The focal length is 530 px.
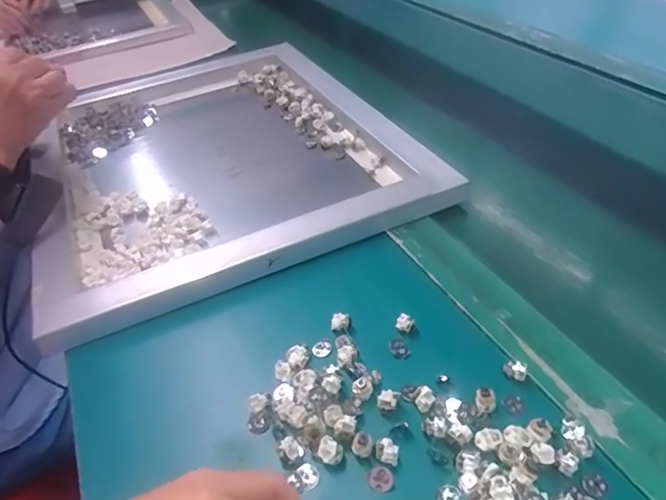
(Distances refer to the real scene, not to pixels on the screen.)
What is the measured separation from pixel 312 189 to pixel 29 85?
293mm

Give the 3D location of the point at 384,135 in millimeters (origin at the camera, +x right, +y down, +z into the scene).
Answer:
(63, -140, 652)

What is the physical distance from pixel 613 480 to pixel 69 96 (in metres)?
0.58

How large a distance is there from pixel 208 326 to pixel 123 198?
0.701ft

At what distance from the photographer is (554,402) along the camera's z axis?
0.37 m

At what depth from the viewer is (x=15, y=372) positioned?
1.899 ft

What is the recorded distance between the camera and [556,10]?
1.47 m

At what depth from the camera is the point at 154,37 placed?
42.03 inches

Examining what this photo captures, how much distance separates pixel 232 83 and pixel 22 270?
0.45m

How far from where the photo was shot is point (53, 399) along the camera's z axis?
1.964 ft

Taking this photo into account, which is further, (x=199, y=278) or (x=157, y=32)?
(x=157, y=32)

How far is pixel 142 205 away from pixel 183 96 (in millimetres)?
313

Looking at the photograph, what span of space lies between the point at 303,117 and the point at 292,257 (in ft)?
0.94

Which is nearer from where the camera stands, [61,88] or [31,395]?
[61,88]

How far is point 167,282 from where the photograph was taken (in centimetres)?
46.2

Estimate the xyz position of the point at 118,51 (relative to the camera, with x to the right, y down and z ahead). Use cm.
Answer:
(-42.4, -39.0, 105.0)

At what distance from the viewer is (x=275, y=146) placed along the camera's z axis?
68.7cm

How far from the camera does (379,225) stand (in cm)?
51.8

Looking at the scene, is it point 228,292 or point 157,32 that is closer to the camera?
point 228,292

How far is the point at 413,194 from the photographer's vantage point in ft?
1.71

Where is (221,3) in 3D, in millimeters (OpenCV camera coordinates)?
(-299, -658, 1424)

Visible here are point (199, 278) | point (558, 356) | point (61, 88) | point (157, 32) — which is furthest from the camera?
point (157, 32)

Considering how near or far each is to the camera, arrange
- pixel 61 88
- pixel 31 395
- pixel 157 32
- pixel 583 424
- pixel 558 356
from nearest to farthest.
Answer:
pixel 583 424
pixel 558 356
pixel 61 88
pixel 31 395
pixel 157 32
